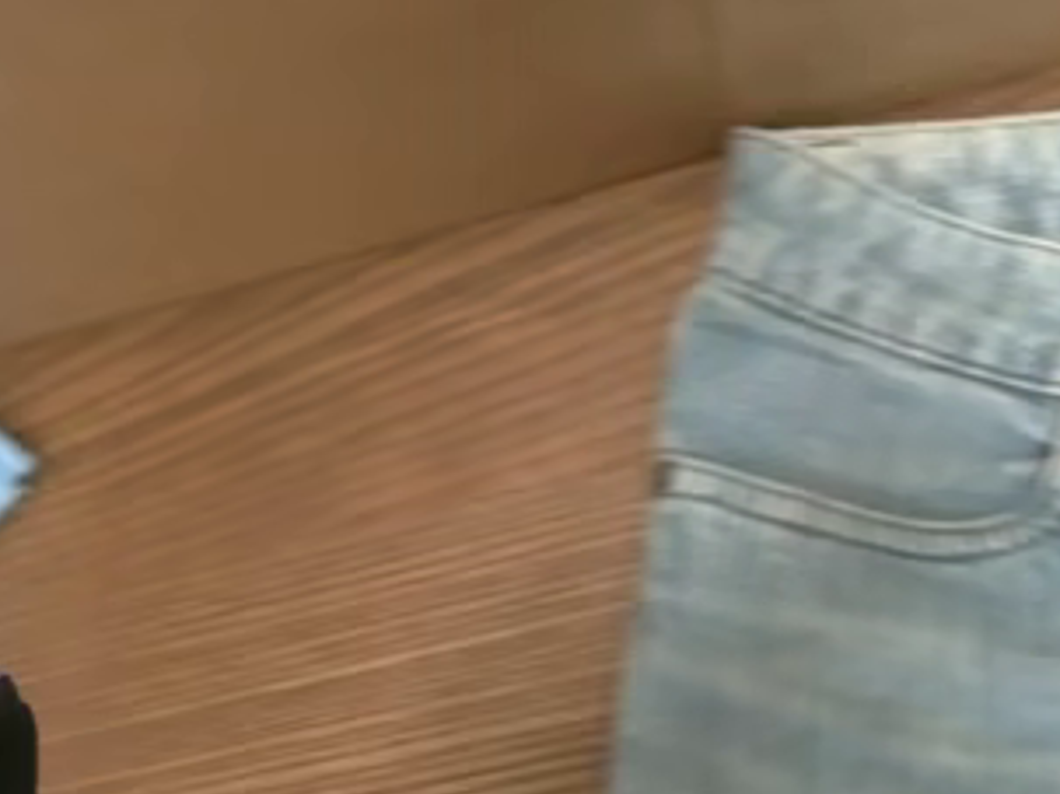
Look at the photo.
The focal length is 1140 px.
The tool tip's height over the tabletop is 20 centimetres.
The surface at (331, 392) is 0 centimetres above the tabletop.
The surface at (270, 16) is 12 centimetres above the tabletop.
